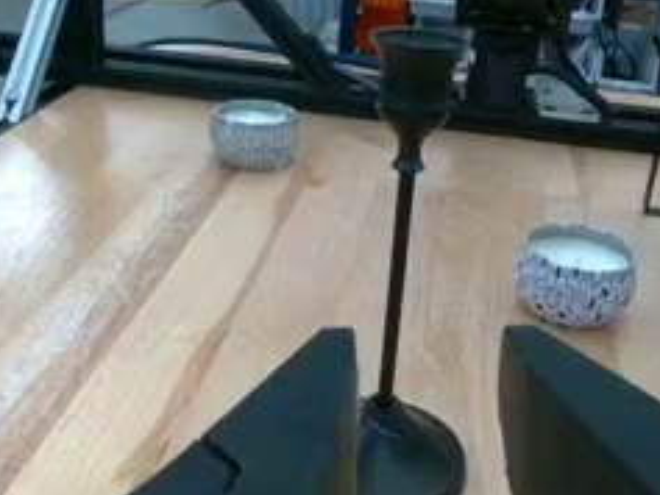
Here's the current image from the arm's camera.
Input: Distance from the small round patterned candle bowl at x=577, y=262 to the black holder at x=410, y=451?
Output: Approximately 155 millimeters.
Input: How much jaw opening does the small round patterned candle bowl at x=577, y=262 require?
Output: Approximately 59 millimeters.
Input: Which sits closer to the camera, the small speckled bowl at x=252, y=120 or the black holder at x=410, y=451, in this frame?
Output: The black holder.
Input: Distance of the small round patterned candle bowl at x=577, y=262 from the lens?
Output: Approximately 451 millimeters.
